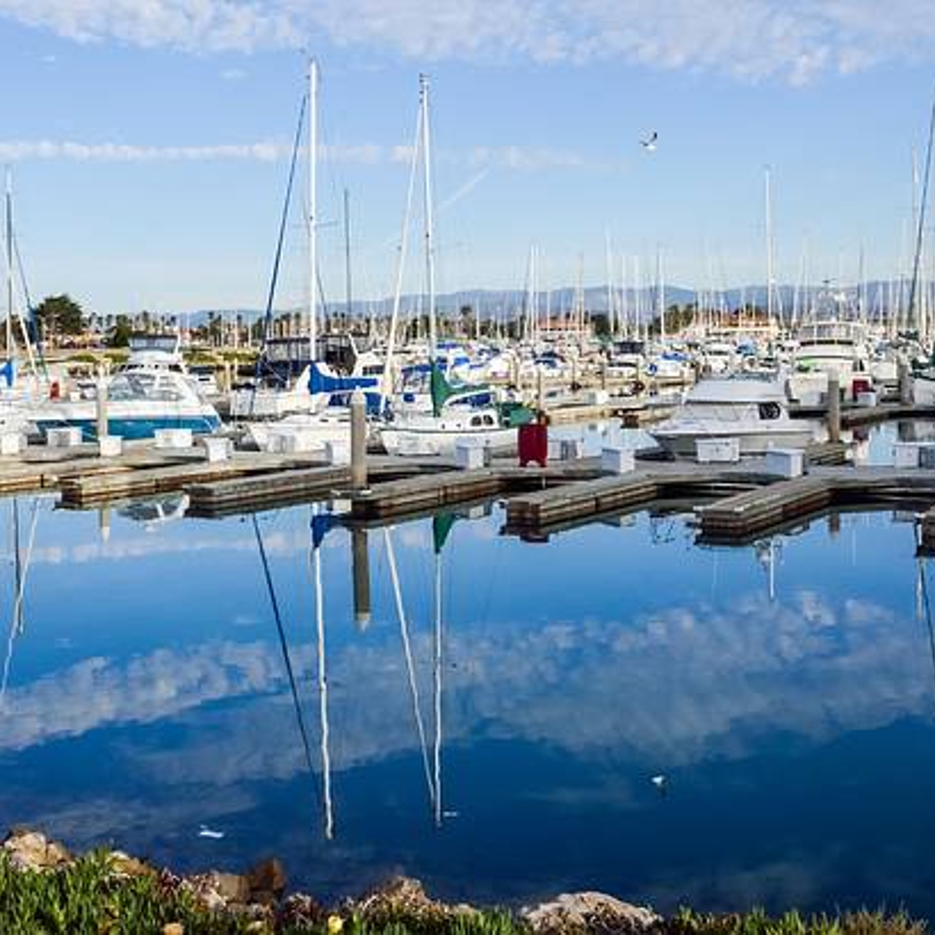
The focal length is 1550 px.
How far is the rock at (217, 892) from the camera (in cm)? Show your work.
Opposite edges: (184, 882), (248, 882)
True size ≈ 37.3 cm
Size in the image = 248 - 184 = 64 px
Depth = focal length · true size / size in the image = 1550 · 37.3 / 64 = 903.4 cm
